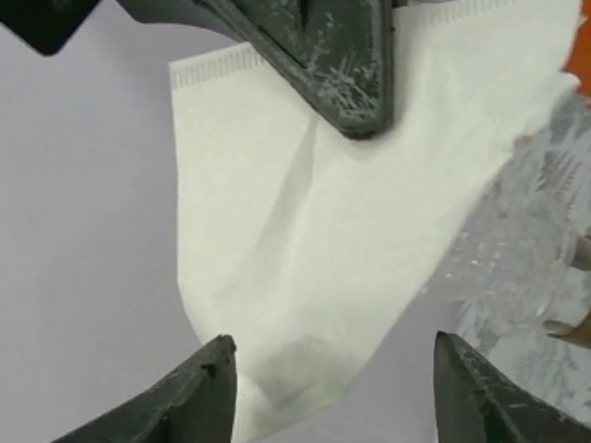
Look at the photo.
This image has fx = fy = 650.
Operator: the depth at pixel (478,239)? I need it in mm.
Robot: The depth is 390 mm.
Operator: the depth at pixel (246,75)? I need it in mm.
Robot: The depth is 189 mm.
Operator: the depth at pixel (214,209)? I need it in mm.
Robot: The depth is 180 mm.
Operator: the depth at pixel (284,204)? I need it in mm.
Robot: The depth is 169 mm.
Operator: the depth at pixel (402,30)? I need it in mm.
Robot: The depth is 170 mm.
